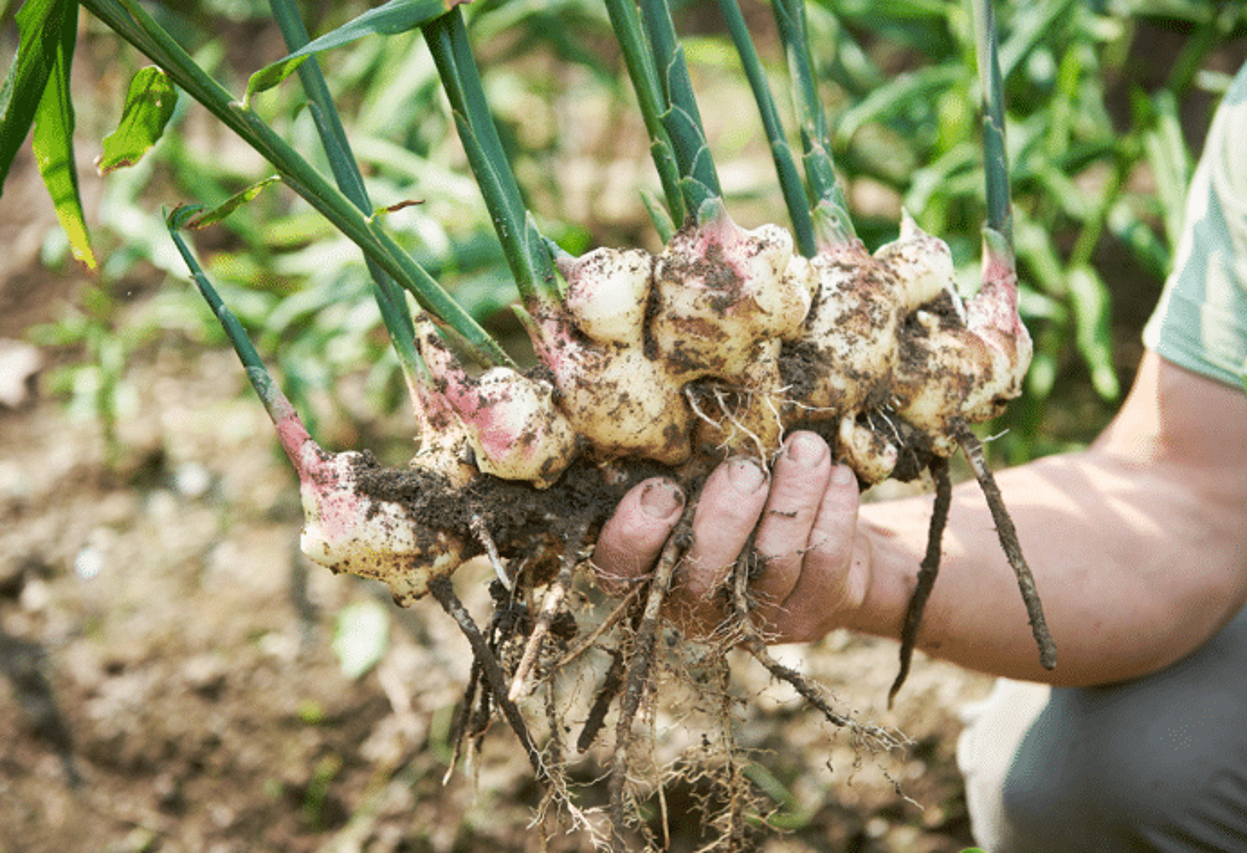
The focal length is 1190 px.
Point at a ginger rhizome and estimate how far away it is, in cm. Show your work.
Pixel: (692, 376)
Edges: (303, 478), (1017, 289)
Size in pixels = √((1017 − 303)² + (478 − 289)²) = 739 px
True size ≈ 23.5 cm
Distance = focal length × true size / size in pixels = 1190 × 23.5 / 739 = 37.8 cm
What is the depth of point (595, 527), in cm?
39.5
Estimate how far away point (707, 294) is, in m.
0.360
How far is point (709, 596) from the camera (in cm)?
39.3
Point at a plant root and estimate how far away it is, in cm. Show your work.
Pixel: (644, 668)
Edges: (611, 841), (691, 502)
Size in pixels = √((691 − 611)² + (841 − 502)²) = 348 px
True size ≈ 11.0 cm
Distance = focal length × true size / size in pixels = 1190 × 11.0 / 348 = 37.6 cm
